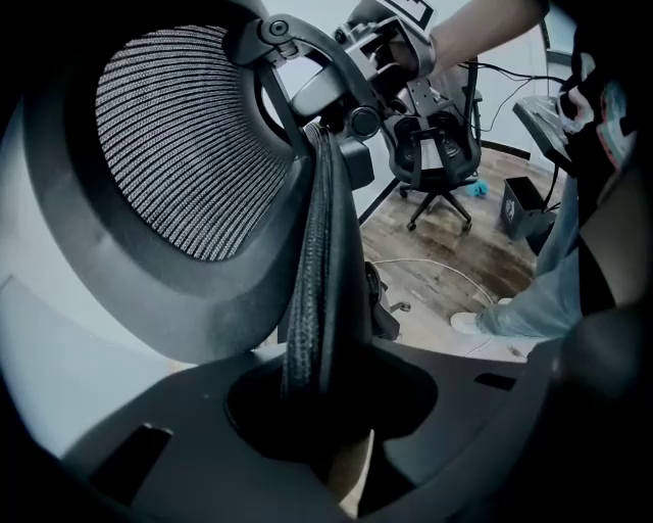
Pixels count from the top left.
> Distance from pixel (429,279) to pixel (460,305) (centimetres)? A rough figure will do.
About 24 centimetres
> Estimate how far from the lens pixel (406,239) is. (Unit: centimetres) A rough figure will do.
About 103 centimetres
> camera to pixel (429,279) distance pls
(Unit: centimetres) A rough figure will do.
About 84 centimetres
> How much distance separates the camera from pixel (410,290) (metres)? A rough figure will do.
About 0.87 metres
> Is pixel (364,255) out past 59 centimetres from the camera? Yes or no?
Yes
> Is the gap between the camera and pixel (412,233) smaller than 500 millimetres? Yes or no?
No
